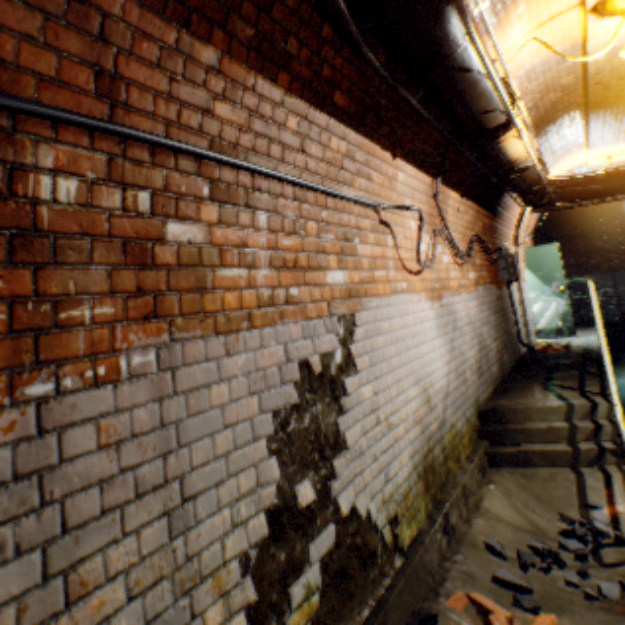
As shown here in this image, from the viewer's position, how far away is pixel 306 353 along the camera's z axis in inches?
134

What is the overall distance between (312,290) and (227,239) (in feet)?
3.06

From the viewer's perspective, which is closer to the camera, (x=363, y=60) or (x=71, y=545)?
(x=71, y=545)

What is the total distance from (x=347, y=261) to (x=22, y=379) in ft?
8.77

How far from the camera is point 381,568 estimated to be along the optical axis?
4.10 metres

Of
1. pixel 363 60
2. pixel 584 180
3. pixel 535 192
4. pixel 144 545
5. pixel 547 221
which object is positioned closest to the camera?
pixel 144 545

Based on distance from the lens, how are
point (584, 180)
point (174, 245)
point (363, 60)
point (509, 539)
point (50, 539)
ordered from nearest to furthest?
point (50, 539) < point (174, 245) < point (363, 60) < point (509, 539) < point (584, 180)

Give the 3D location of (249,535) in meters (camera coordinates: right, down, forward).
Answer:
(-0.26, 0.85, 2.72)

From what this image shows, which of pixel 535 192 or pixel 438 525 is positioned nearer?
pixel 438 525

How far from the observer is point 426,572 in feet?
15.0

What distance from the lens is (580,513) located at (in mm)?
6181

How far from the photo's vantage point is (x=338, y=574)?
351 cm

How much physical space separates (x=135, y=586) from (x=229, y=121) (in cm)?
179

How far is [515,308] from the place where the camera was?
11.9 metres

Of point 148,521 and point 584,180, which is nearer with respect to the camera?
point 148,521

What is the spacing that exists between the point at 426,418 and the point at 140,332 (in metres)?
3.74

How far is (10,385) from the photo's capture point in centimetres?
169

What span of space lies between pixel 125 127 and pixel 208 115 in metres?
0.61

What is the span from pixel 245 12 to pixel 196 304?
4.26ft

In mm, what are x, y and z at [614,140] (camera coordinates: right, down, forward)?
(5750, -3350, 11907)

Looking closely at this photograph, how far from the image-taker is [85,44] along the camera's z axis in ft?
6.13

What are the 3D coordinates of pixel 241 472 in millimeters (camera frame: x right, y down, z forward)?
(-297, 618, 2727)

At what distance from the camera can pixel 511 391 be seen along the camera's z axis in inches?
335
